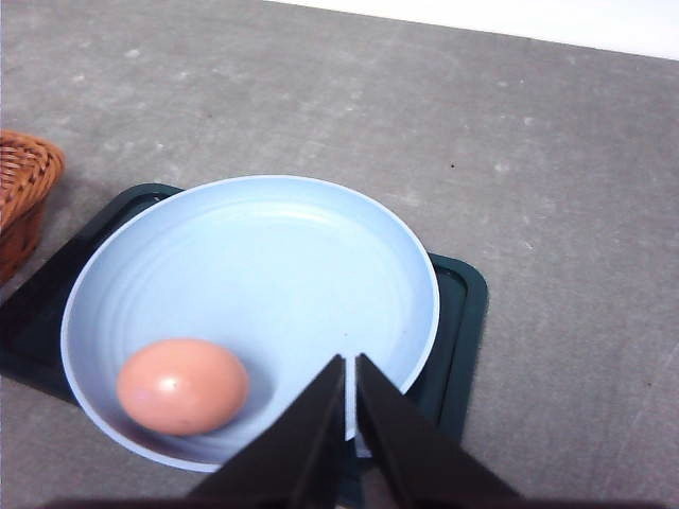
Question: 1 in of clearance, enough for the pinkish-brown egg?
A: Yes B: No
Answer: B: No

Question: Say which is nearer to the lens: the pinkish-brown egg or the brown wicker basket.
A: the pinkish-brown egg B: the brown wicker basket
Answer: A: the pinkish-brown egg

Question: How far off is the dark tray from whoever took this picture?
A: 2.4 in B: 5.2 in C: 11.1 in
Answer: C: 11.1 in

